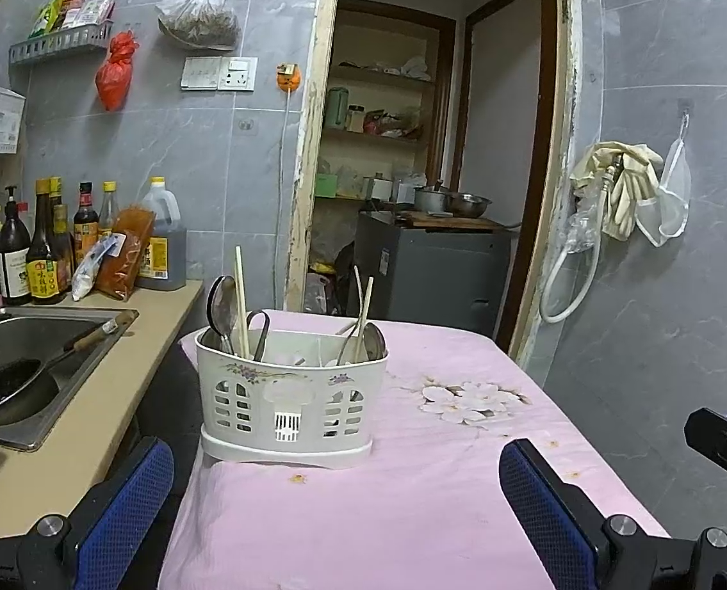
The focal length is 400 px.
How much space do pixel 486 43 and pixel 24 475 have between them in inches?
88.99

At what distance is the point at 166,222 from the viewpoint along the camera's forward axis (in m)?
0.769

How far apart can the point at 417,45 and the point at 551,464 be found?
2.372 metres

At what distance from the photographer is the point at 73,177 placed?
74.5cm

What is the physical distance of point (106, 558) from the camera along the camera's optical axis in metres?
0.057

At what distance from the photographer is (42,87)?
0.643m

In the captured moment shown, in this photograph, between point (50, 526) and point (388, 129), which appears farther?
point (388, 129)

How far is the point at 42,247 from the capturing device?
0.605 meters

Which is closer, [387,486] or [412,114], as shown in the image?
[387,486]

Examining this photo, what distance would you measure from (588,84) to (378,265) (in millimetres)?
1013

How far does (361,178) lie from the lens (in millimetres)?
2191

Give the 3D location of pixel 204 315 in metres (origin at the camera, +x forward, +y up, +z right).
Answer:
(0.928, -0.046, -0.397)

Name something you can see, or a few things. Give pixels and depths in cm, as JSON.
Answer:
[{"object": "pink tablecloth", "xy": [375, 557], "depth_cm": 27.3}, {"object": "pale chopstick", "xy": [241, 301], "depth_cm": 37.2}, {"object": "white utensil holder", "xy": [292, 397], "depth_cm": 34.6}, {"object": "counter", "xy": [87, 416], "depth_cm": 36.4}]

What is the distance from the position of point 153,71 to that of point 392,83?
1.674 m

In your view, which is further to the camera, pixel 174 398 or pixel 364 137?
pixel 364 137

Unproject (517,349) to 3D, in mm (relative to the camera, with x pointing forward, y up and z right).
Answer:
(1185, -164, 492)

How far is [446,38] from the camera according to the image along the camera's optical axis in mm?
1911

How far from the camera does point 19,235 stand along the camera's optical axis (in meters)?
0.586
